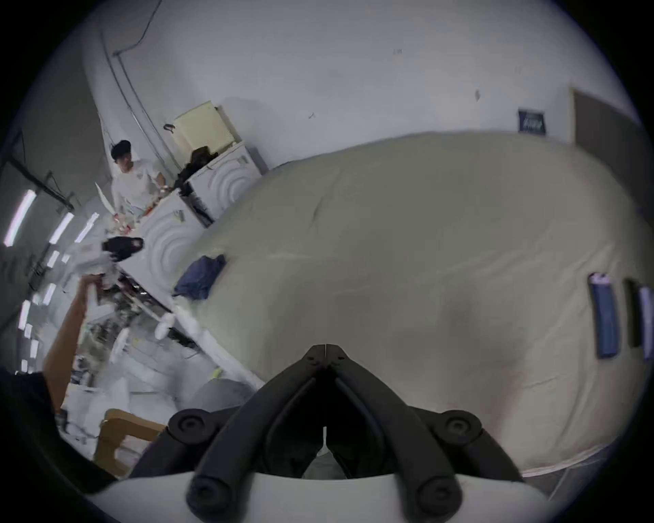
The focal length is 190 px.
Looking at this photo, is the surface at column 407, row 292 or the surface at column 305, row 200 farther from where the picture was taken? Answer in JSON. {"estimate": "surface at column 305, row 200"}
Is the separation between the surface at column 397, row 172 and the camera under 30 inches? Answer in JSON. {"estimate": true}
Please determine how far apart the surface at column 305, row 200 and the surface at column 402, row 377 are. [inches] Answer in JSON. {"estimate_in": 23.6}
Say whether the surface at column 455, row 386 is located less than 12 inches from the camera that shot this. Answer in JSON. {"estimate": true}
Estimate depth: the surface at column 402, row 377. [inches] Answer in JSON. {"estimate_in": 8.0}
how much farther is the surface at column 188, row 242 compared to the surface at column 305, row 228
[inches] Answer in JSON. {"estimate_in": 19.5}
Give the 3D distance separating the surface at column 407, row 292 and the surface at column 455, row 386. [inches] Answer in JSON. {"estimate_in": 6.1}
